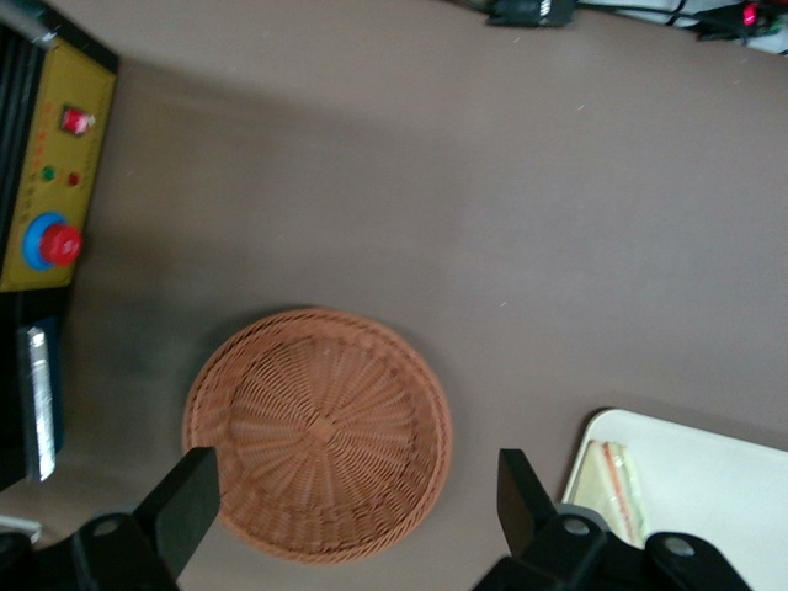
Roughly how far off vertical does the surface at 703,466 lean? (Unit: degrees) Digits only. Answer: 90
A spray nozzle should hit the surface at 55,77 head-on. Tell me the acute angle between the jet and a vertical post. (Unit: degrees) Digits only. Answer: 88
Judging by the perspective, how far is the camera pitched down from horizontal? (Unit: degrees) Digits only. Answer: 83
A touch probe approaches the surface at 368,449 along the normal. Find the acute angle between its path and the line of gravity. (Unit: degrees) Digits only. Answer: 1
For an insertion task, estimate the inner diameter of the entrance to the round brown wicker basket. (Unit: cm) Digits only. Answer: 27
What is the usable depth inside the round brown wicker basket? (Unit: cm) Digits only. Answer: 4
